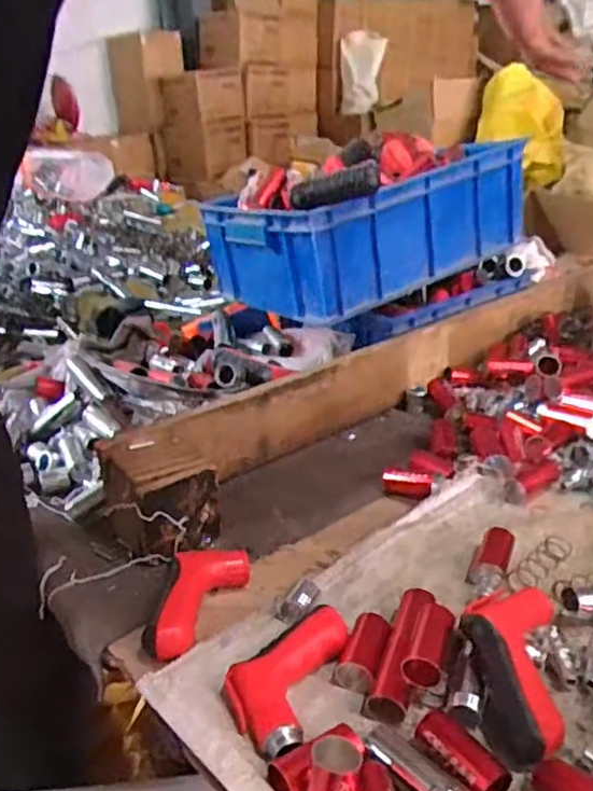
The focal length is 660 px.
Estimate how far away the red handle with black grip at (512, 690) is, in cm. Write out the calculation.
Opposite edges: (492, 594), (529, 771)
True span ≈ 13.3 cm
Apparent span = sqrt((529 - 492)^2 + (771 - 594)^2) = 181 px
Distance from the camera = focal length * true span / apparent span = 660 * 13.3 / 181 = 48.5 cm
